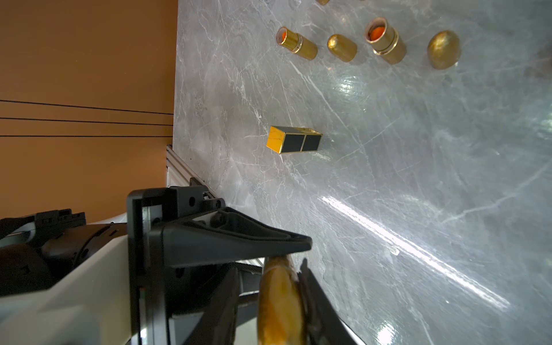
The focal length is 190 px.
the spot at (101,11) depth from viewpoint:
457 mm
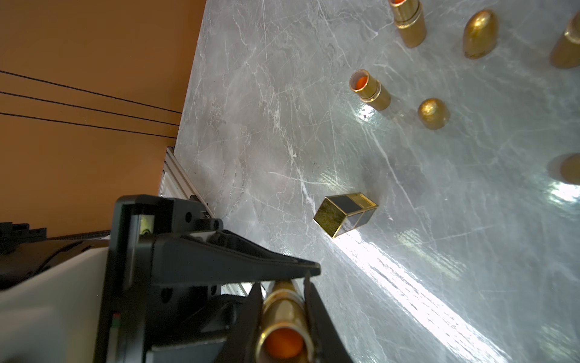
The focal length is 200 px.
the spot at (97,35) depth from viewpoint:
408 mm
